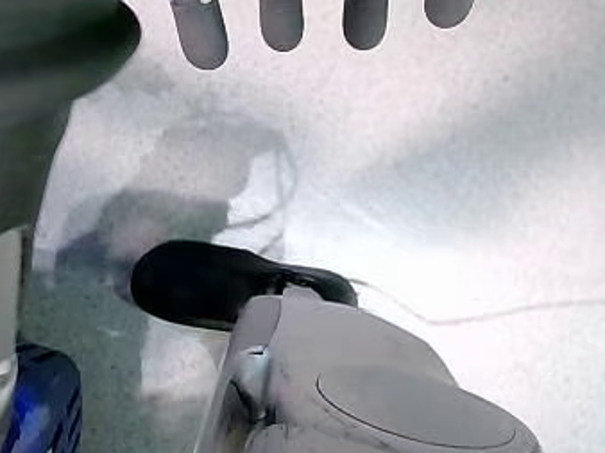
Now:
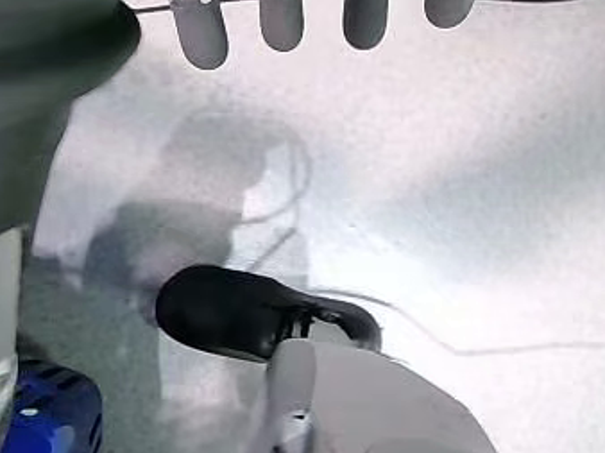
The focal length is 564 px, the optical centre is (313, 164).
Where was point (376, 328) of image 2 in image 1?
[352, 292]
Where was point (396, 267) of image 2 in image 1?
[369, 233]
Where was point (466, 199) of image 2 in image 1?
[435, 163]
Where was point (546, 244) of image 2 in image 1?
[514, 203]
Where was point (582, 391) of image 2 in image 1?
[555, 344]
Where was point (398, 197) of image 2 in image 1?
[368, 165]
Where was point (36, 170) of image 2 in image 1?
on the gripper
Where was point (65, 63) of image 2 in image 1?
on the gripper
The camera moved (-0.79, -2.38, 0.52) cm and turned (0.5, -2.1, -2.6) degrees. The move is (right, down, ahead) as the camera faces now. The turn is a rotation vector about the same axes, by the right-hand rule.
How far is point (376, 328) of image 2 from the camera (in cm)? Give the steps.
Match in image 1: (352, 292)
Lens distortion: small
With the camera's turn undone = (352, 292) rotated by (-0.5, 2.1, 2.6) degrees = (367, 300)
Disparity in y = 300 − 328 = -28 px
Pixels from centre = 300 − 164 = 136 px
Depth = (focal length × move down − pixels from centre × move ahead) / disparity = (564 × (-2.38) − 136 × 0.52) / (-28) = (-1342.32 − 70.72) / (-28) = -1413.04 / (-28) = 50.5 cm
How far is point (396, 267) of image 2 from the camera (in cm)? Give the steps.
Match in image 1: (369, 233)
Lens distortion: small
With the camera's turn undone = (369, 233) rotated by (-0.5, 2.1, 2.6) degrees = (387, 241)
Disparity in y = 241 − 267 = -26 px
Pixels from centre = 241 − 164 = 77 px
Depth = (focal length × move down − pixels from centre × move ahead) / disparity = (564 × (-2.38) − 77 × 0.52) / (-26) = (-1342.32 − 40.04) / (-26) = -1382.36 / (-26) = 53.2 cm
